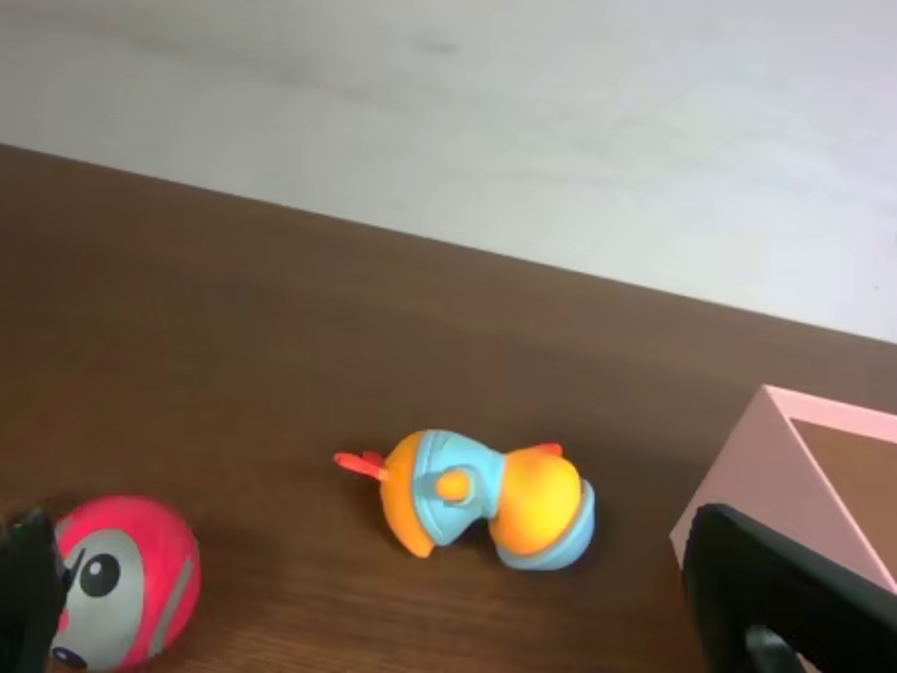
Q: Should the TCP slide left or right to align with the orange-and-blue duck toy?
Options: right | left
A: right
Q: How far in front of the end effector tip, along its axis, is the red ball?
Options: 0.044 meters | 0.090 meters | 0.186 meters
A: 0.090 meters
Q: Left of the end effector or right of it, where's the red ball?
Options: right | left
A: left
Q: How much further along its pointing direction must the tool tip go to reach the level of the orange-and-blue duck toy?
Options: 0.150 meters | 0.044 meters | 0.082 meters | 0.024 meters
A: 0.150 meters
